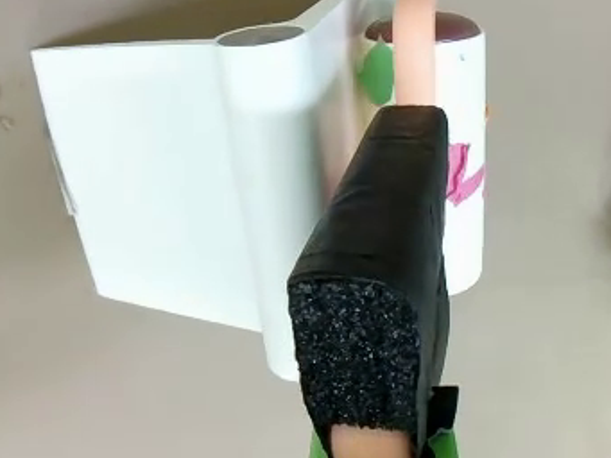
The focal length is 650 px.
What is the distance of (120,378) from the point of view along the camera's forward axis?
0.925 feet

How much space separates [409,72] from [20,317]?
184mm

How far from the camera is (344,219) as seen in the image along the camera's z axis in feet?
0.347

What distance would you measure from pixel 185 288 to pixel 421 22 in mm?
122

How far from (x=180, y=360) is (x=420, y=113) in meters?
0.185

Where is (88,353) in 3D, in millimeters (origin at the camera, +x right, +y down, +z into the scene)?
(-95, 54, 271)

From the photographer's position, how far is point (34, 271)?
0.245 meters

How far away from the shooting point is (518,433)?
421 millimetres

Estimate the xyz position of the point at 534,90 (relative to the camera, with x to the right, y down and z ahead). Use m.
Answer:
(0.111, -0.068, 0.299)

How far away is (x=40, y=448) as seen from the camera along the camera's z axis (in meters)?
0.282

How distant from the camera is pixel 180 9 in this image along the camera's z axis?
0.734 ft

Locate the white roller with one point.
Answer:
(463,172)

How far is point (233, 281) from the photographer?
0.703 feet

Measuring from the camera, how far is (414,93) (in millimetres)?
177

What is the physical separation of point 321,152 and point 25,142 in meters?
0.120

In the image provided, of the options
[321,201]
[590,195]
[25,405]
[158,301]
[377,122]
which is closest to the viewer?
[377,122]

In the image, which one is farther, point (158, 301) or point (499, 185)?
point (499, 185)

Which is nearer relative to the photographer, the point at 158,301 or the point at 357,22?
the point at 357,22
